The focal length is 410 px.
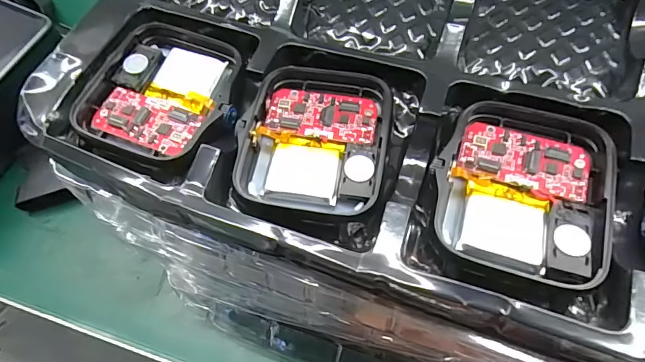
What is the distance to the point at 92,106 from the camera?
116 mm

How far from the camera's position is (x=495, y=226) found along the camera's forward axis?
9.5cm

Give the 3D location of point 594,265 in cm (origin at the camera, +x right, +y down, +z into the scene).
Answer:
(5.7, 1.8, 8.6)

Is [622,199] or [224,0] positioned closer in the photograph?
[622,199]

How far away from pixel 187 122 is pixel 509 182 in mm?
85

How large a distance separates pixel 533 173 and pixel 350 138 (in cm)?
4.6

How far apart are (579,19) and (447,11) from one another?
37mm

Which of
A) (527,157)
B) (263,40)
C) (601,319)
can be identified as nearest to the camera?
(601,319)

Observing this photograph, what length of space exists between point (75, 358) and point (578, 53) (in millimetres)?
966

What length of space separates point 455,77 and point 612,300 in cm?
6.4

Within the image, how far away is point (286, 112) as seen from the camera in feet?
0.373

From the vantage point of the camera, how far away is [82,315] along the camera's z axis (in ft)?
0.718

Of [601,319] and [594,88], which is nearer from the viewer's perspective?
[601,319]

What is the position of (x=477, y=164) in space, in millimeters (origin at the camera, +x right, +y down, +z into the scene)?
(38, -4, 101)

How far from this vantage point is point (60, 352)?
804 mm

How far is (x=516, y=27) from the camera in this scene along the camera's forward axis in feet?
0.401

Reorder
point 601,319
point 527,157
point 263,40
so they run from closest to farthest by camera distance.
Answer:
1. point 601,319
2. point 527,157
3. point 263,40

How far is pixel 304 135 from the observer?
11.1 cm

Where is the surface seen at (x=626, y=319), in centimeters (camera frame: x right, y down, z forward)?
(5.8, 2.7, 7.9)

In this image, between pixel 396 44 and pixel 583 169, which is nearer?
pixel 583 169

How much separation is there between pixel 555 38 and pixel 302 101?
0.245 feet

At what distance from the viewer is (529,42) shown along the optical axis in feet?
0.391

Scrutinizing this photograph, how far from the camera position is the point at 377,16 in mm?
130
